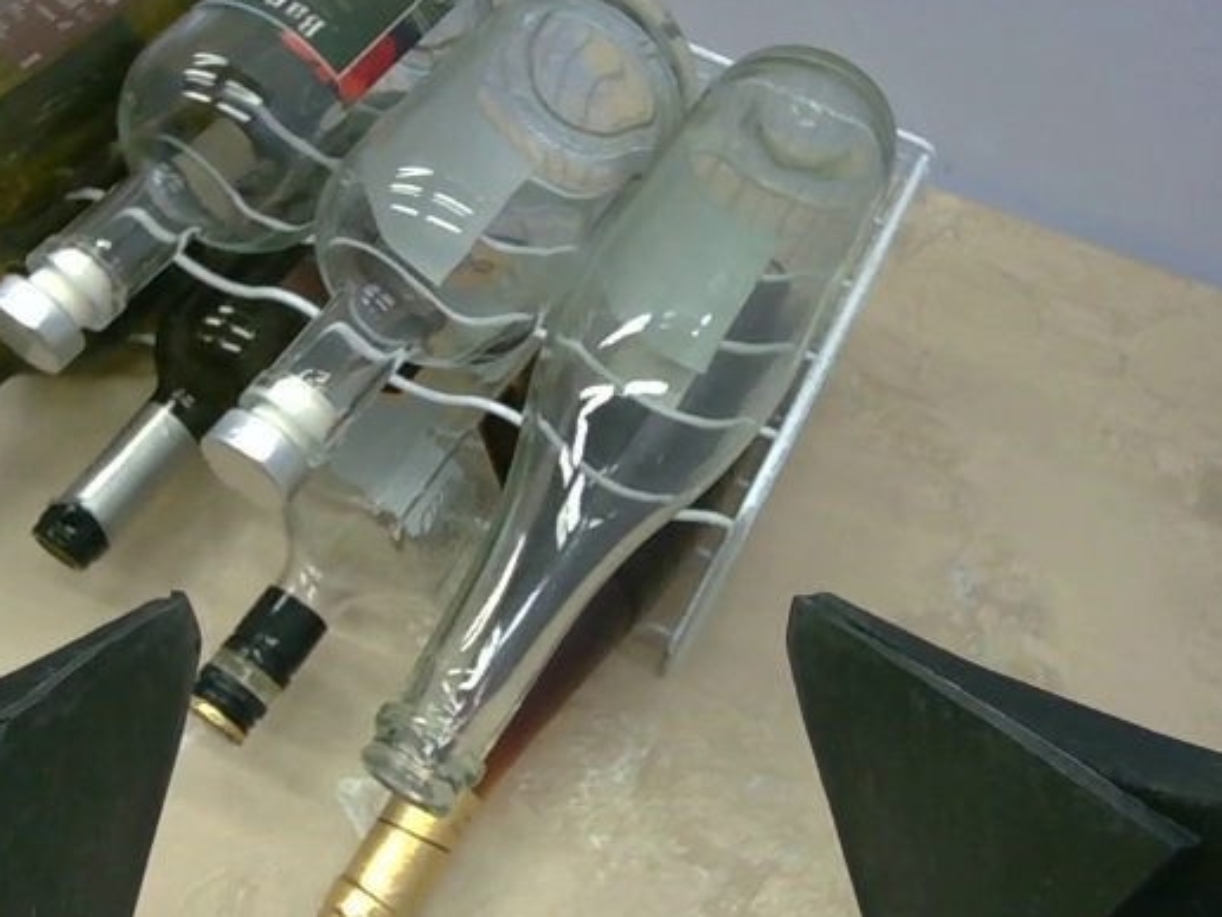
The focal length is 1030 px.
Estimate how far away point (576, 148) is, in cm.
36.9
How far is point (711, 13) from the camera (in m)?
0.612
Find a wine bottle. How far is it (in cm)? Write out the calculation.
Pixel: (264, 67)
Edge pixels: (141, 55), (314, 195)
Apparent size = sqrt((314 - 141)^2 + (195 - 55)^2) = 223 px
Real size: about 8.3 cm
Depth = focal length * real size / apparent size = 1030 * 8.3 / 223 = 38.3 cm
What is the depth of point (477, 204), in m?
0.348
